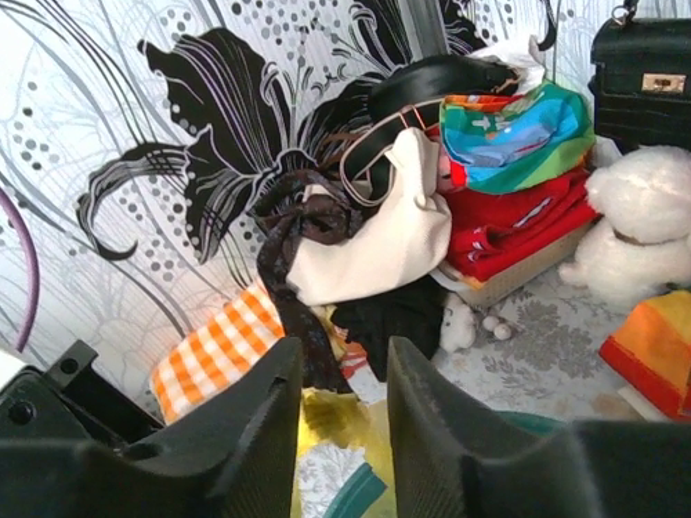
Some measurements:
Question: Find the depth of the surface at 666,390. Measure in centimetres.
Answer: 56.2 centimetres.

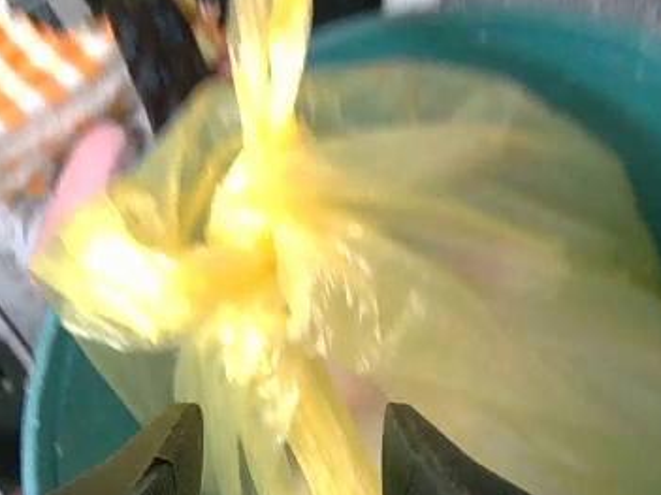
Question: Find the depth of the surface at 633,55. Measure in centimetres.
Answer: 23.0 centimetres.

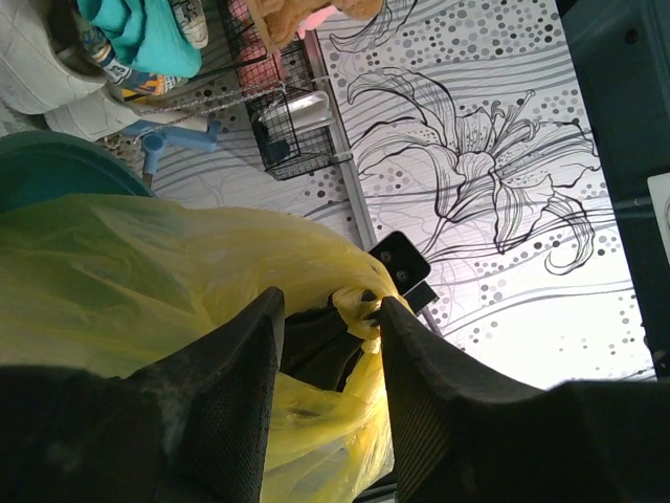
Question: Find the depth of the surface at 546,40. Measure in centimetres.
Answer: 82.2 centimetres.

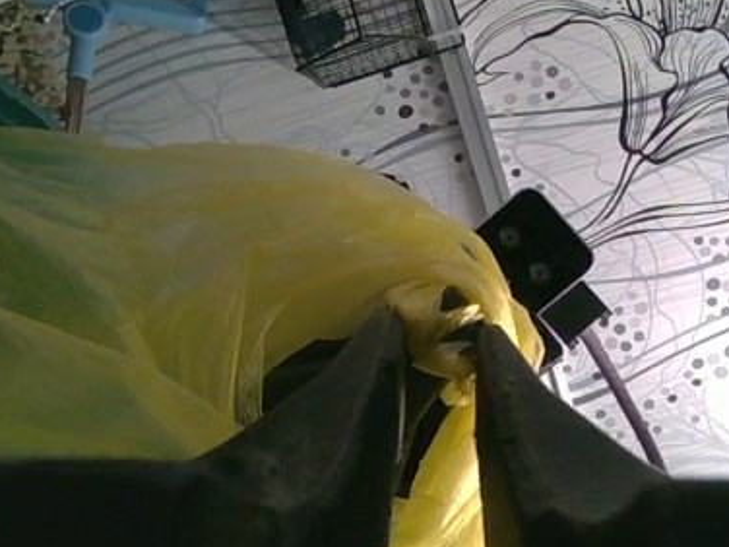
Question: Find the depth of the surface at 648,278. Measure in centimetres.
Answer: 80.8 centimetres.

